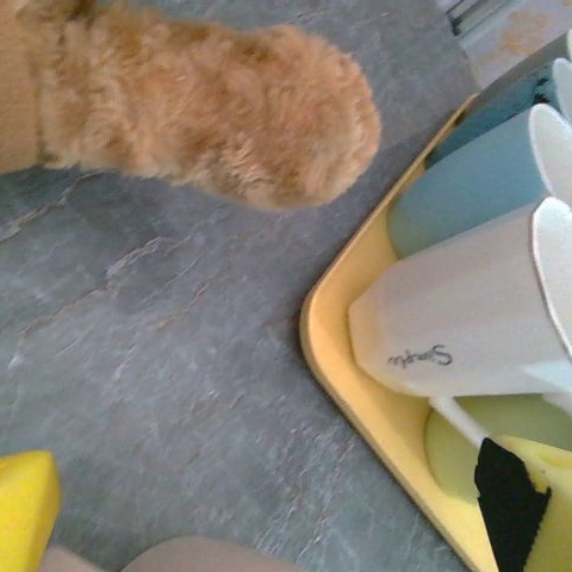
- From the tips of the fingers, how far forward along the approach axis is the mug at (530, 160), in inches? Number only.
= 6.8
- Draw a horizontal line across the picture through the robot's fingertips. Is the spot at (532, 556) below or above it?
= below
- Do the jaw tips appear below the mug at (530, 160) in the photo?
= yes
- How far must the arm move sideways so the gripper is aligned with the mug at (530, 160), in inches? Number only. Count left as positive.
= -5.3
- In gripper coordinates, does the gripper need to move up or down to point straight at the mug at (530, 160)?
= up
